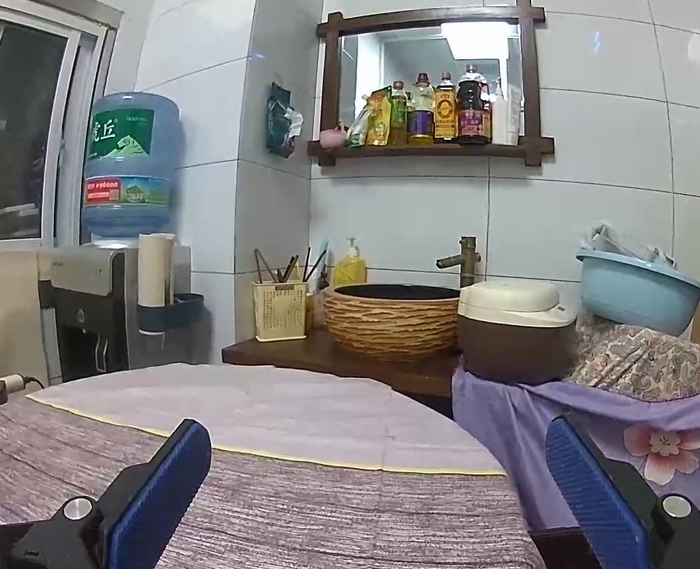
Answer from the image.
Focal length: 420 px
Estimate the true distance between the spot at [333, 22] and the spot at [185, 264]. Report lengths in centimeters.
approx. 97.6 cm
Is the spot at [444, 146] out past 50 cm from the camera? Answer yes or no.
yes
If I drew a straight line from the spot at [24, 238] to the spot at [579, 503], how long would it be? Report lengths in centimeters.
approx. 132.9 cm
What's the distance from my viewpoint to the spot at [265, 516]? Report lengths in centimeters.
approx. 36.4 cm
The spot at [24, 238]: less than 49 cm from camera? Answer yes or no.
no
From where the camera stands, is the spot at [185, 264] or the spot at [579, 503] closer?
the spot at [579, 503]
